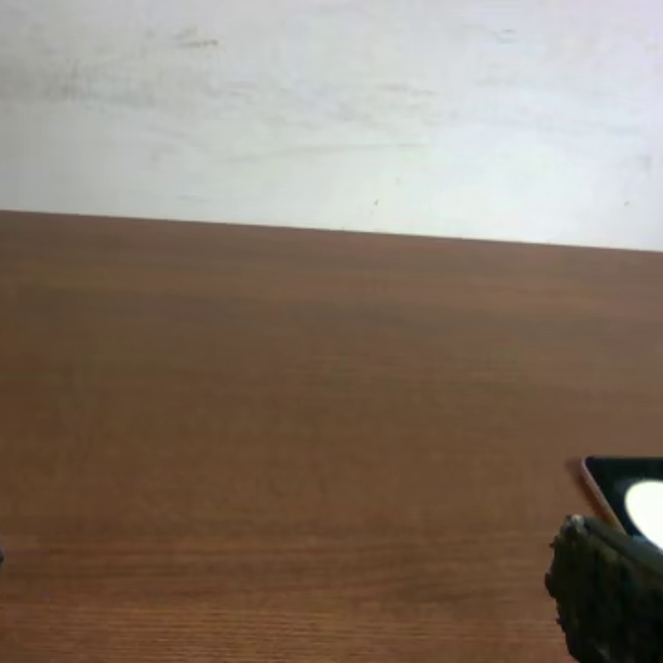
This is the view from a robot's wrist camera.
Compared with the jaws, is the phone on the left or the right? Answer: Right
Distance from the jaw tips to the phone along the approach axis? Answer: 18.6 centimetres
